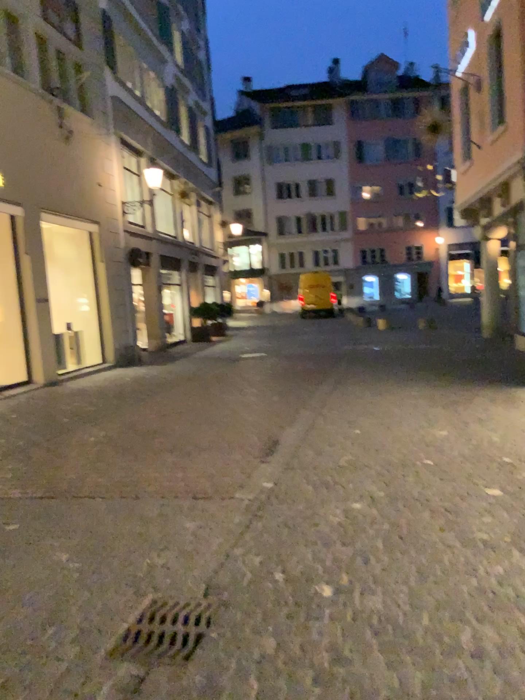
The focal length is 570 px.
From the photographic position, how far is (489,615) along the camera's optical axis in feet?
7.58

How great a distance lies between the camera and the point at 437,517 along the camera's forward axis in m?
3.34

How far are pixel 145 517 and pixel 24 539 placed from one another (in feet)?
2.41

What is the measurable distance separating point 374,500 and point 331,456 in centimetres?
96

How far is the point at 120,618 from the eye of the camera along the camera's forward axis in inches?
101

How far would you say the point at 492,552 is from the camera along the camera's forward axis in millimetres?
2865

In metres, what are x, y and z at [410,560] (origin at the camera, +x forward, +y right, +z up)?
(2.85, 0.74, -1.09)

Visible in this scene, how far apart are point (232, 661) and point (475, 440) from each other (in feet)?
10.1

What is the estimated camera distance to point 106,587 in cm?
283

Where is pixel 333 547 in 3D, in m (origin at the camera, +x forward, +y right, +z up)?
(3.11, 0.39, -1.11)

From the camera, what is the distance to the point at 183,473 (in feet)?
15.1

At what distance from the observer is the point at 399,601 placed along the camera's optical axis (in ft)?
8.10

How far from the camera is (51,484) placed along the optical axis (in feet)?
15.0

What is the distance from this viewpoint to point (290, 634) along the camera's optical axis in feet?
7.64

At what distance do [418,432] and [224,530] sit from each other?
87.4 inches

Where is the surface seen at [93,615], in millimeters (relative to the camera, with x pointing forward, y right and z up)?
(2584, -760, -1232)
